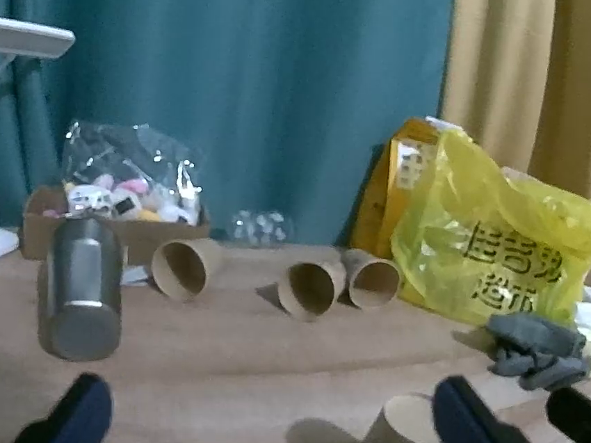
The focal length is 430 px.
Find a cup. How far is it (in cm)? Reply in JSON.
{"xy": [183, 266], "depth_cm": 52.6}
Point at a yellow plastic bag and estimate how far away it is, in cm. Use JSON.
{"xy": [484, 240], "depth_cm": 56.4}
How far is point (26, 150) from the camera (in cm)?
53.5
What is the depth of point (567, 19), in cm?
61.5
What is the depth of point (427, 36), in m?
0.634
